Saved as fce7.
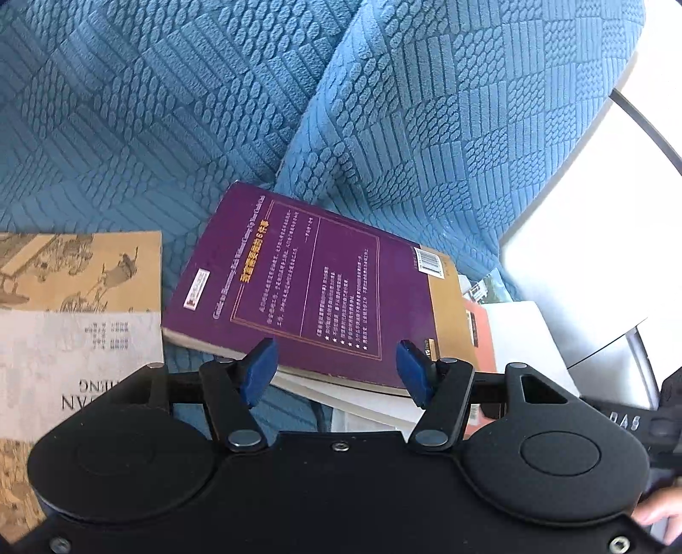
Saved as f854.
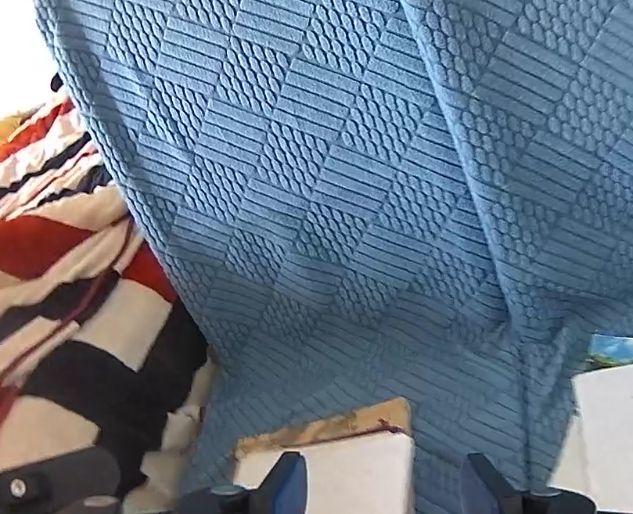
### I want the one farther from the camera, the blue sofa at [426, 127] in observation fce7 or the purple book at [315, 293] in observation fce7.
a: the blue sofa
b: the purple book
a

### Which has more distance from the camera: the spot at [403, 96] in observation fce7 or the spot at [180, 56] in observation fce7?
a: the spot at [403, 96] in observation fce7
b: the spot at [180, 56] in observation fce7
a

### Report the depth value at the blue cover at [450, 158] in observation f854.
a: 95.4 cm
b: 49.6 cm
b

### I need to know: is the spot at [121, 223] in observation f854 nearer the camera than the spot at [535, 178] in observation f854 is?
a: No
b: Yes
a

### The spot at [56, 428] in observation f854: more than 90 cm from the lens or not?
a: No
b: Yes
a

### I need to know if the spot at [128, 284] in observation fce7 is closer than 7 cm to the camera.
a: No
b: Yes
a

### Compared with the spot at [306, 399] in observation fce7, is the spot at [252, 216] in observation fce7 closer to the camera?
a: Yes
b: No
b

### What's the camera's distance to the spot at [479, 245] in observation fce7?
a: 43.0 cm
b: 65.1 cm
a

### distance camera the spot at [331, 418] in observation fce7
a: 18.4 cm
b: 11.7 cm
a

